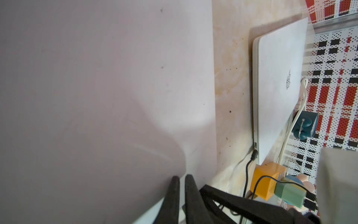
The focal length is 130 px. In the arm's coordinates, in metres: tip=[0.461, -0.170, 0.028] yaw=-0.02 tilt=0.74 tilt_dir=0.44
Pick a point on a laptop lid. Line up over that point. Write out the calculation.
Laptop lid: at (276, 82)
Spot straight below the gripper: (179, 181)
Error right in the image ~ 0.216 m
Error up in the image ~ 0.074 m
Image right, in the arm's axes = (cos(yaw), sin(yaw)) = (cos(-0.02), sin(-0.02)) = (1.000, -0.020)
Image up, in the arm's axes = (-sin(yaw), cos(yaw)) = (0.020, 1.000)
Move = error right * image right + error up * image up = 0.216 * (1.000, -0.020) + 0.074 * (0.020, 1.000) = (0.217, 0.070) m
Target = tip + move = (0.461, -0.170) + (0.217, 0.070) = (0.678, -0.100) m
Distance to move = sqrt(0.217**2 + 0.070**2) = 0.228 m
Lined up before moving (within 0.02 m)? 0.228 >= 0.02, so no
